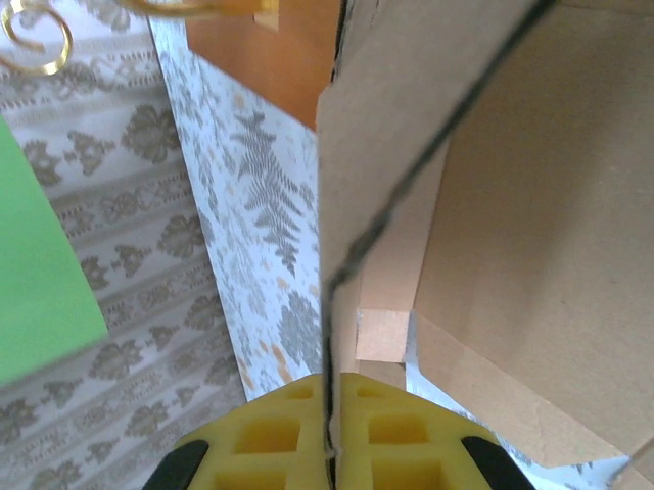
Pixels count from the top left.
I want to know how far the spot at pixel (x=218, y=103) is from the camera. around 365 mm
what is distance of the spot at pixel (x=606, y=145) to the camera around 153 mm
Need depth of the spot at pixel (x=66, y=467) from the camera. around 556 mm
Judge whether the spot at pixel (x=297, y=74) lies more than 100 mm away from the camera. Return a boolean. true
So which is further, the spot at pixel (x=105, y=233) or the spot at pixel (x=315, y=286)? the spot at pixel (x=105, y=233)
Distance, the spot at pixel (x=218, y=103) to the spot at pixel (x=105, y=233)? around 225 mm
